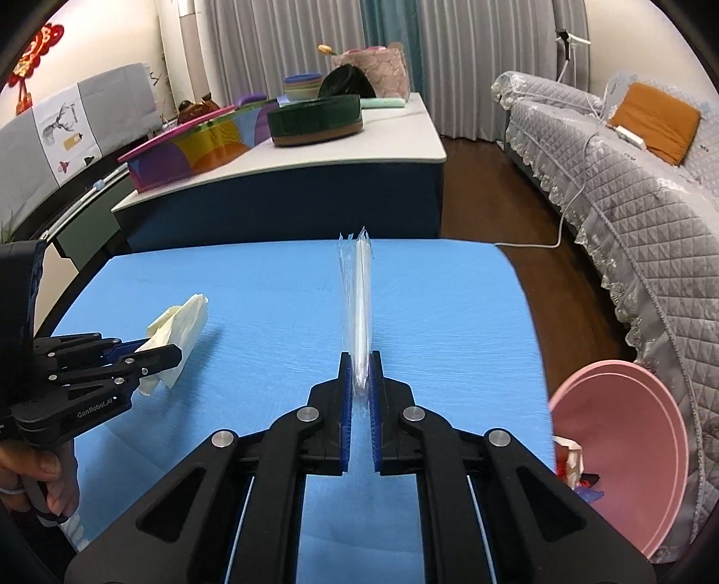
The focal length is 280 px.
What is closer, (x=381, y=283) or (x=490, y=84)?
(x=381, y=283)

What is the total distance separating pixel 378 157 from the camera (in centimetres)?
26.2

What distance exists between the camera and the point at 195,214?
34.3 cm

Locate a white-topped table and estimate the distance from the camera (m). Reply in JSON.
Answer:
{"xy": [404, 135], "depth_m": 0.332}

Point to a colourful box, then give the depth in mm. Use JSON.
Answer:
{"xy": [193, 153], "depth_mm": 309}

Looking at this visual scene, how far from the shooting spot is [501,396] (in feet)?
0.573

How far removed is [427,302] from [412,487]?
0.159 meters

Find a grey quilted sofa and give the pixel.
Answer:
(630, 188)

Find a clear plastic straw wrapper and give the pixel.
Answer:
(357, 296)

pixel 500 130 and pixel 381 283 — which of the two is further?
pixel 500 130

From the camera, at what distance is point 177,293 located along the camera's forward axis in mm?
301

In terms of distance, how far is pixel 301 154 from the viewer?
30.4cm

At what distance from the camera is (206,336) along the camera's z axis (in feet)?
0.804

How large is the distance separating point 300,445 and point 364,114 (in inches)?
24.73

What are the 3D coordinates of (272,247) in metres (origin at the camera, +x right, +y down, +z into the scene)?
(-0.112, -0.060, 0.339)

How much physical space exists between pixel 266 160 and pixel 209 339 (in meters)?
0.230

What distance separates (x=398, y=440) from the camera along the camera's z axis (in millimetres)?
69

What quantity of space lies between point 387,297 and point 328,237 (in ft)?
0.415

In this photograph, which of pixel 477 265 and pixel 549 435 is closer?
pixel 549 435

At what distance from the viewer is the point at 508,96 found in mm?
1053

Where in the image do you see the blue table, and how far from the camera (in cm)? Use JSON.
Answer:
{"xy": [449, 324], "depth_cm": 22.7}

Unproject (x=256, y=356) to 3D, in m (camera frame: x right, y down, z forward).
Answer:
(-0.090, 0.053, 0.225)

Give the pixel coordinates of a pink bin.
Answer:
(630, 449)
